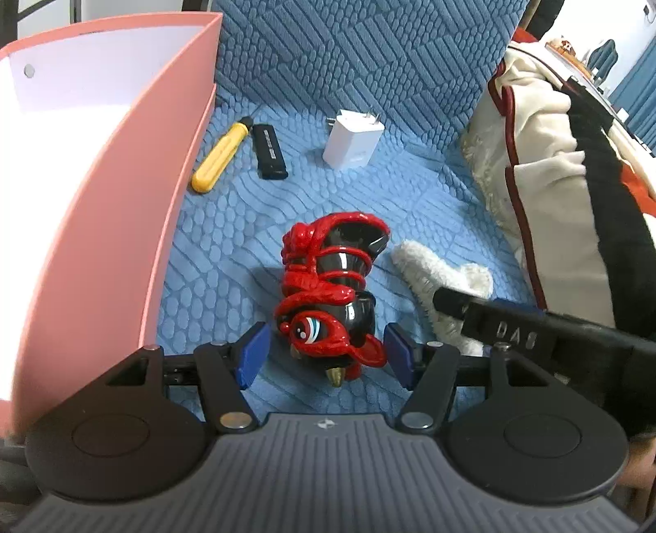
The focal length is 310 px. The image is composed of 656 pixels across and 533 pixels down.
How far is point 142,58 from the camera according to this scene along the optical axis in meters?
0.244

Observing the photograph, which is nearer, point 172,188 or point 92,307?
point 92,307

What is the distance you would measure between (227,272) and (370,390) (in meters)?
0.126

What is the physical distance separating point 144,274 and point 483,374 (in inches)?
6.73

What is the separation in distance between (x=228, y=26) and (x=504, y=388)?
1.223 ft

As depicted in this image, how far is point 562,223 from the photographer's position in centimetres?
26.6

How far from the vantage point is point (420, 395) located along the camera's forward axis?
0.234 feet

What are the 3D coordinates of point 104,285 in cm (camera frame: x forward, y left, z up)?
(10.2, 9.1, -1.1)

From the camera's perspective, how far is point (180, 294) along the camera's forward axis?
7.53 inches

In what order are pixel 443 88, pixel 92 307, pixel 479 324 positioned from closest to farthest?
pixel 92 307, pixel 479 324, pixel 443 88

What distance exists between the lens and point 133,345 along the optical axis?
13.2 centimetres

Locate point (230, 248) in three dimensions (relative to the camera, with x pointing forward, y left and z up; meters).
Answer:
(0.224, 0.073, 0.007)

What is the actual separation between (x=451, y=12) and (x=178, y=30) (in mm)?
312

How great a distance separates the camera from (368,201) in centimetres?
30.8

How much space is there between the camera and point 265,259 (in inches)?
8.92

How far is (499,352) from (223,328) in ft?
0.515

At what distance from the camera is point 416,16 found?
273 mm

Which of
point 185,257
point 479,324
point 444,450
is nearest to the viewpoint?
point 444,450

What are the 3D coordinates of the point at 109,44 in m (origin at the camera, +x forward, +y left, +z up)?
(0.216, 0.243, 0.237)

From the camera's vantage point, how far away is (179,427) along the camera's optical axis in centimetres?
5.4

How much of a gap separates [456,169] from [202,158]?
32.4 centimetres

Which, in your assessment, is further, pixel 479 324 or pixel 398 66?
pixel 398 66

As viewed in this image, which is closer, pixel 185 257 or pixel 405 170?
pixel 185 257
